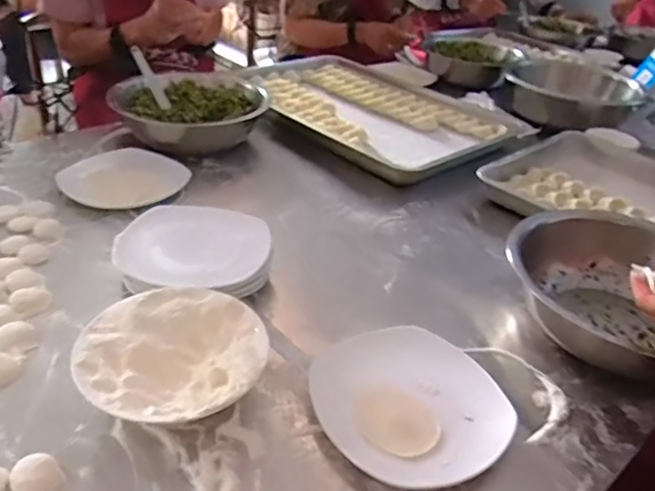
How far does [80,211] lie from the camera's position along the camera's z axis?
31.92 inches

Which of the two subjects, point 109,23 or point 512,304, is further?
point 109,23

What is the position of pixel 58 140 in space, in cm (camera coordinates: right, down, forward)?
(-50.0, -19.5, 102.7)

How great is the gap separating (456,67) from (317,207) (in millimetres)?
867

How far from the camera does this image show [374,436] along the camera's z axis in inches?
19.98

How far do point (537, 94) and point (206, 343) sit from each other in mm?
1021

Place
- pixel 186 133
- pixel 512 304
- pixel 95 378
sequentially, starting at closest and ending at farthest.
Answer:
pixel 95 378
pixel 512 304
pixel 186 133

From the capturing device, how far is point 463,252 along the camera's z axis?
83.6cm

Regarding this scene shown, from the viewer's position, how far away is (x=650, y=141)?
1294 mm

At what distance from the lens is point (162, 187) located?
0.850m

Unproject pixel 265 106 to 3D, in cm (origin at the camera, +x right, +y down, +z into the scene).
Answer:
(-12.3, -27.4, 109.4)

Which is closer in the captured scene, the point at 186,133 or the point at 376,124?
the point at 186,133

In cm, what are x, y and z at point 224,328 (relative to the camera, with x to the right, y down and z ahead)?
(-10.6, 8.6, 57.2)

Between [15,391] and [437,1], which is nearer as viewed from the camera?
[15,391]

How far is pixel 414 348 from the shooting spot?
0.602 metres

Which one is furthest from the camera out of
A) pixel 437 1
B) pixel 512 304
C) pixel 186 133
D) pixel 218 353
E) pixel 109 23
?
pixel 437 1

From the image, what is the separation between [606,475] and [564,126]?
0.943 metres

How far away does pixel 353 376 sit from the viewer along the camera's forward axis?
1.796ft

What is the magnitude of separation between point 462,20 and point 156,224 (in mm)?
1873

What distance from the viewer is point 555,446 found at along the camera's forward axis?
541 mm

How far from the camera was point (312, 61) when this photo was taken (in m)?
1.469

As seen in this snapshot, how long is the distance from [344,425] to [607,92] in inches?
47.94

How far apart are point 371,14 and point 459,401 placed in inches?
62.28
